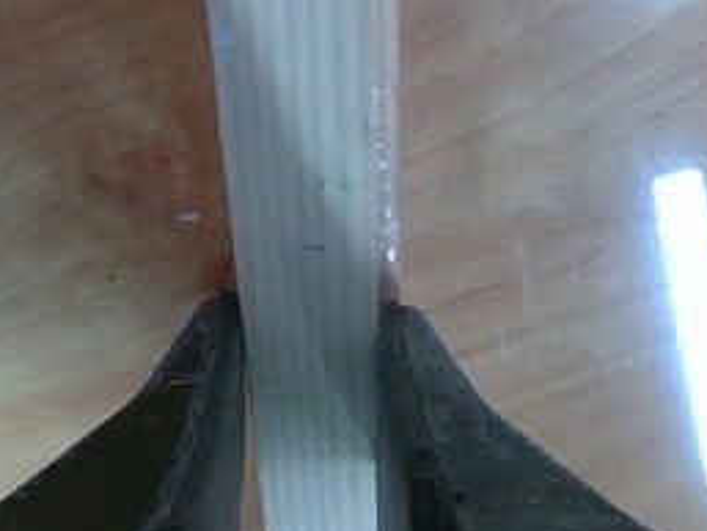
Query: Which one is more distant from the lens: the point at column 609, row 141 or the point at column 587, row 447?
[A] the point at column 587, row 447
[B] the point at column 609, row 141
Result: A
Query: Camera distance of the point at column 81, row 136?
[A] 5.3 inches
[B] 2.6 inches
Result: A
Query: how about the point at column 1, row 180, is it farther than 3 inches from the camera
[A] Yes
[B] No
Result: A
Query: How far is the point at column 609, row 141 away from the point at column 26, row 304?
[A] 9.0 inches
[B] 15.8 inches
[C] 3.0 inches
[D] 5.2 inches
Result: C
Query: please estimate depth for the point at column 26, row 304
[A] 12.5 inches
[B] 2.8 inches
[C] 1.3 inches
[D] 5.9 inches
Result: D
Query: For this image, is the point at column 75, row 359 less than 4 inches away from the camera?
[A] No
[B] Yes
Result: A
